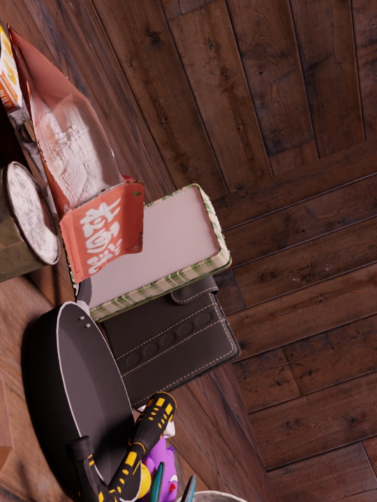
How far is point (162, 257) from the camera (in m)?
0.800
